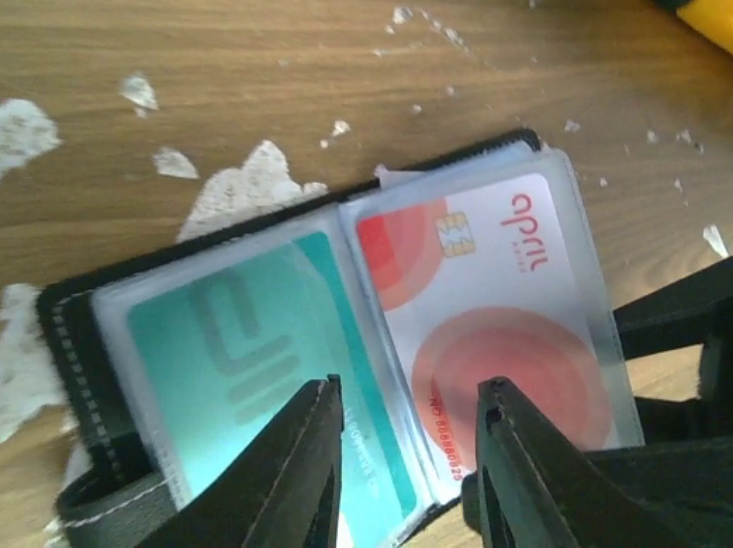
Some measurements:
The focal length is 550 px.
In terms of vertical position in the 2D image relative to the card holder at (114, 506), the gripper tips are further up.
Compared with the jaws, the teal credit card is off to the left.
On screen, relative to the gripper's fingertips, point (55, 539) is lower.
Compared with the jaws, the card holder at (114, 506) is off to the left.
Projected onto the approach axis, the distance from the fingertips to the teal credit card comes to 3.1 centimeters.
